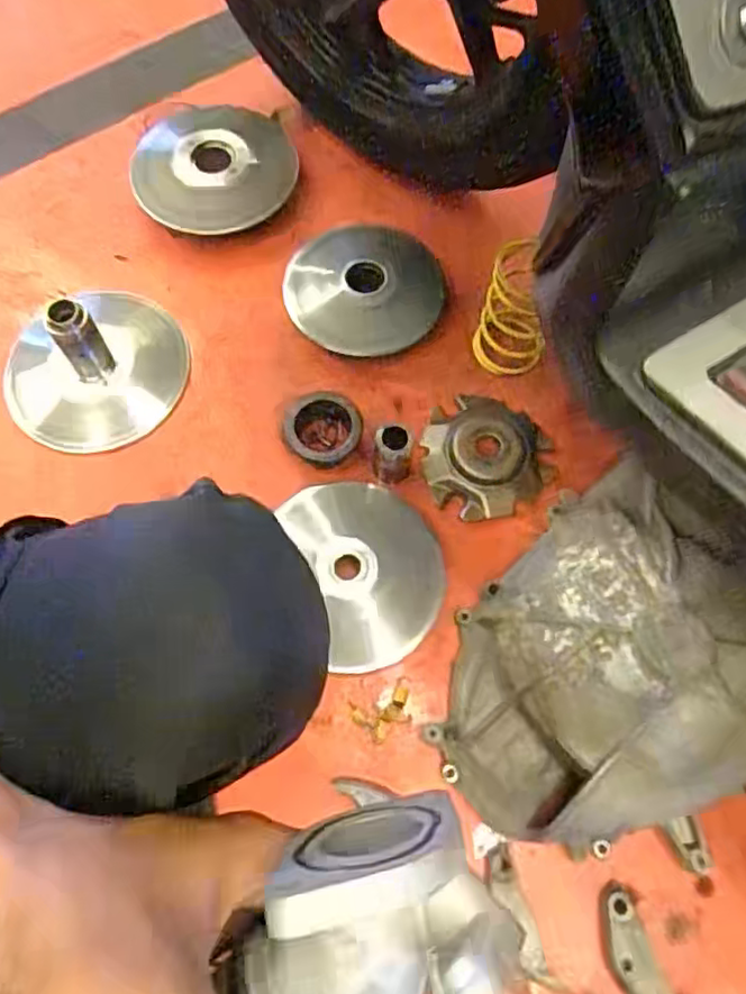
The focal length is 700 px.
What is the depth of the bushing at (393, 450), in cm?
60.1
